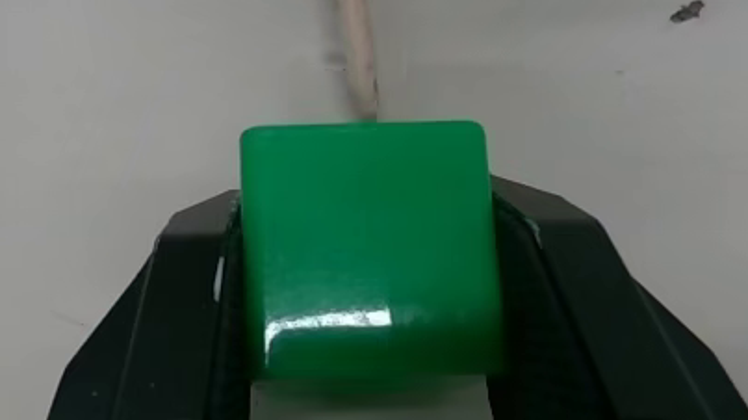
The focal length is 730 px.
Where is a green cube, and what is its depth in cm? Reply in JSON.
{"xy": [370, 249], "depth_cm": 7.8}
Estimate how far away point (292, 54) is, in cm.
11.7
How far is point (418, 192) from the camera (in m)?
0.080
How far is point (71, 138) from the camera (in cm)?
11.2
